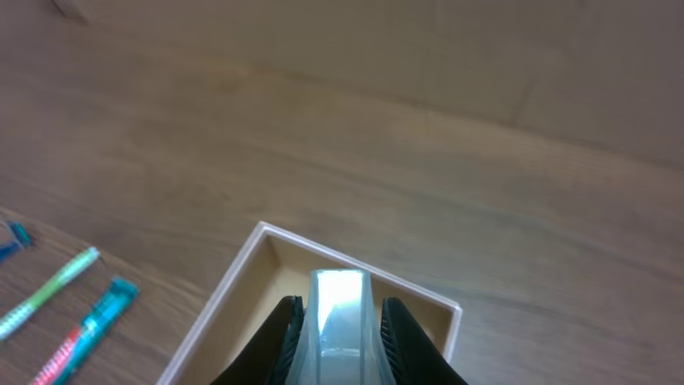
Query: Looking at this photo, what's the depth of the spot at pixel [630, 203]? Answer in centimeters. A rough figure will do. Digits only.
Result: 43
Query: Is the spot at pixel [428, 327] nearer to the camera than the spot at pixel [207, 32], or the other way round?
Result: spot at pixel [428, 327]
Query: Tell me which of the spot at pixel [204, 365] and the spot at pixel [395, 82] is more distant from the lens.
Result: spot at pixel [395, 82]
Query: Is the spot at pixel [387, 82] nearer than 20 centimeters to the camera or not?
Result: No.
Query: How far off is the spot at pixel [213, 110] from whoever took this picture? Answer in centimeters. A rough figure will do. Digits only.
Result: 55
